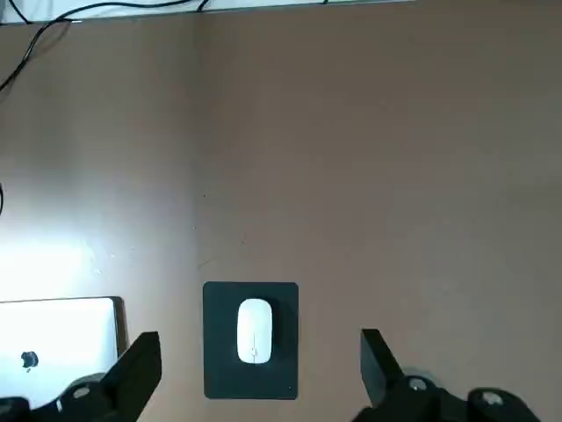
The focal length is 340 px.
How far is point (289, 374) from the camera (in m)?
0.589
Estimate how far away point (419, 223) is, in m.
0.570
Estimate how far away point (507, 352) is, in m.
0.578
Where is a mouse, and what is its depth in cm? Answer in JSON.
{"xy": [253, 330], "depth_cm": 56.3}
